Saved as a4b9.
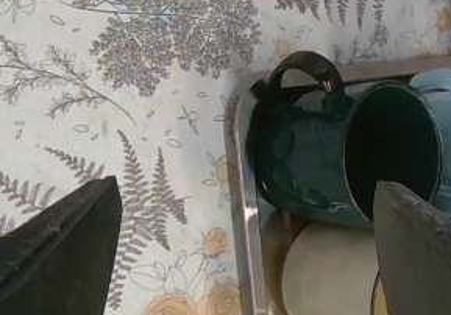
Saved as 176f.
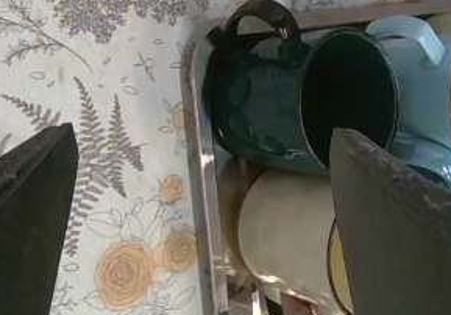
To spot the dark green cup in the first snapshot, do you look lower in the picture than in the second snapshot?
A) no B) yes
B
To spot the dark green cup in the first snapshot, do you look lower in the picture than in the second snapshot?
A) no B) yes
B
